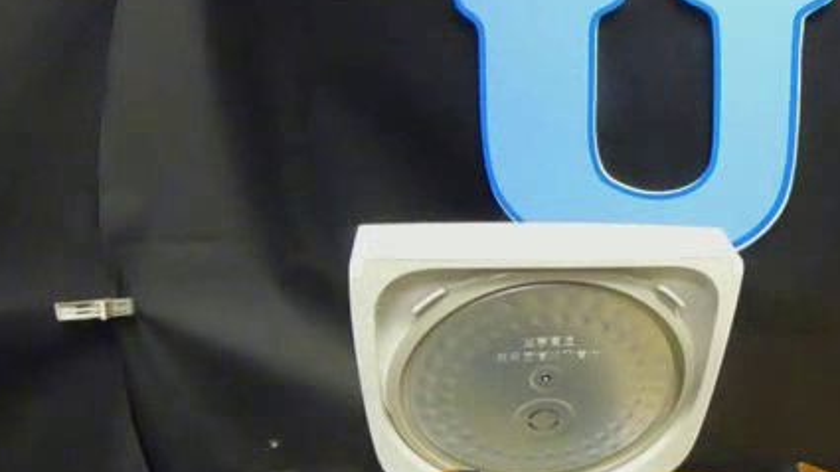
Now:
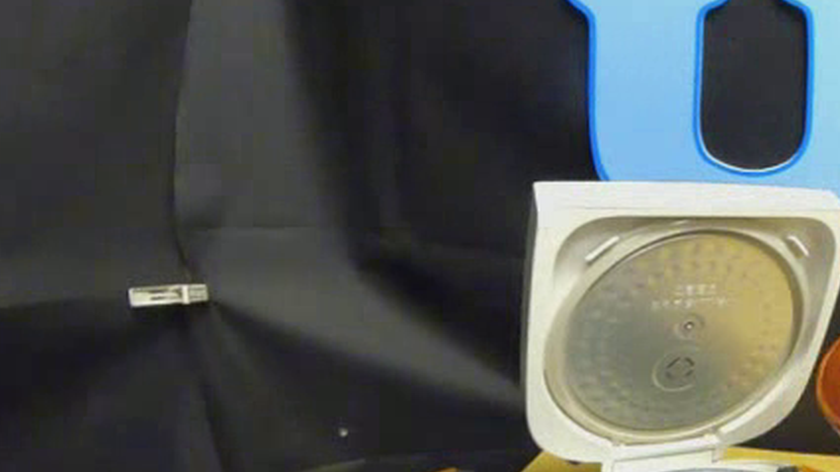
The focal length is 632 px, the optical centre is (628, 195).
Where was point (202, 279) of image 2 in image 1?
[127, 293]
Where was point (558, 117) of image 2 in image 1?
[452, 132]
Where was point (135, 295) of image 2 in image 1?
[61, 309]
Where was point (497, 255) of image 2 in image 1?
hidden
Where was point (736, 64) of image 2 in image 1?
[634, 73]
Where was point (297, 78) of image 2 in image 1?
[212, 92]
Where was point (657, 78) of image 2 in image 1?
[549, 90]
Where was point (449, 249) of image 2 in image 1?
hidden
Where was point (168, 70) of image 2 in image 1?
[91, 88]
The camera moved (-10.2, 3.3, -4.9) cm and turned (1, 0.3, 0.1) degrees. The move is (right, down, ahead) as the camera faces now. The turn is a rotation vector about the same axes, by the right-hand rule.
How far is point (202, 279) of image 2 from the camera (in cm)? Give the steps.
Match in image 1: (127, 293)
Lens distortion: too large to triangulate
Depth by eye ≈ 64.6 cm
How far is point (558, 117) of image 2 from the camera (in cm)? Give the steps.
Match in image 1: (452, 132)
Lens distortion: too large to triangulate
Depth by eye ≈ 64.8 cm
